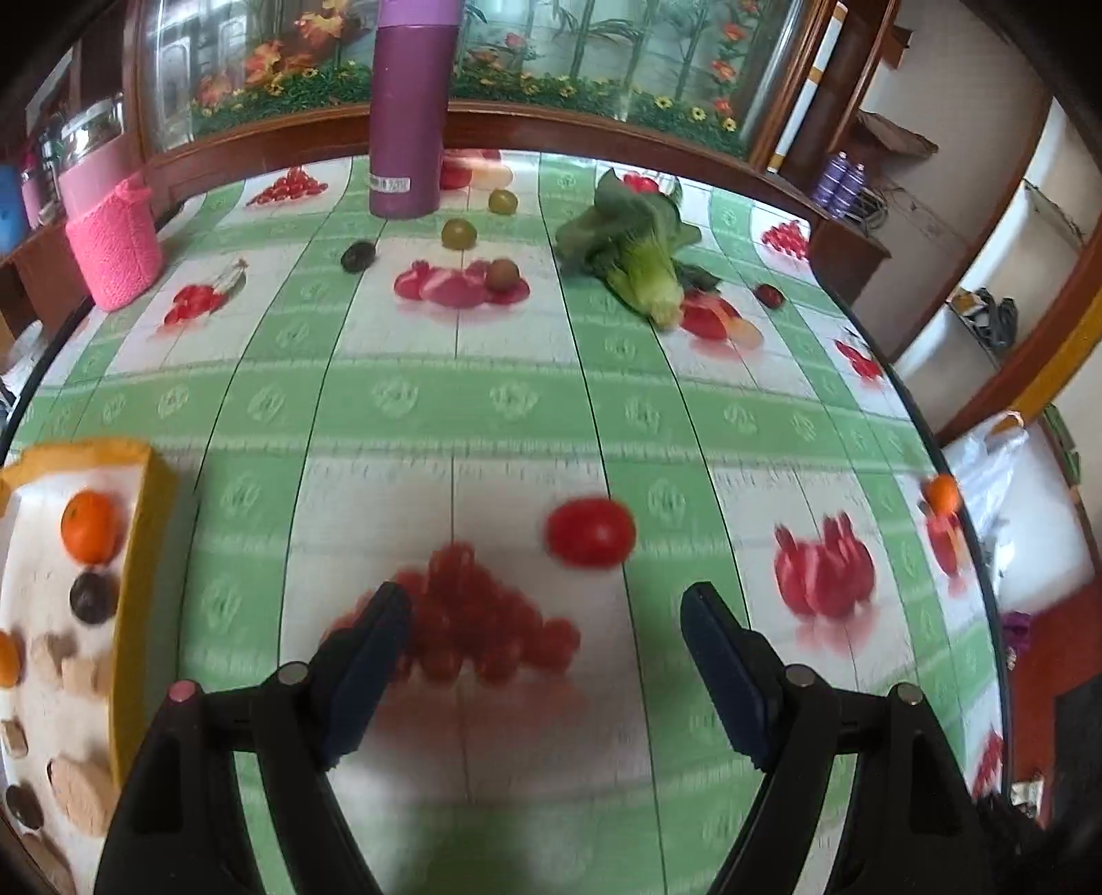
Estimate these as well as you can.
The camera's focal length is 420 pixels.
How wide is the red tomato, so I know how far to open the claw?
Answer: 34 mm
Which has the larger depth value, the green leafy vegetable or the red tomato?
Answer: the green leafy vegetable
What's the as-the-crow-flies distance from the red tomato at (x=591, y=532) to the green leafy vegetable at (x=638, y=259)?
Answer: 192 mm
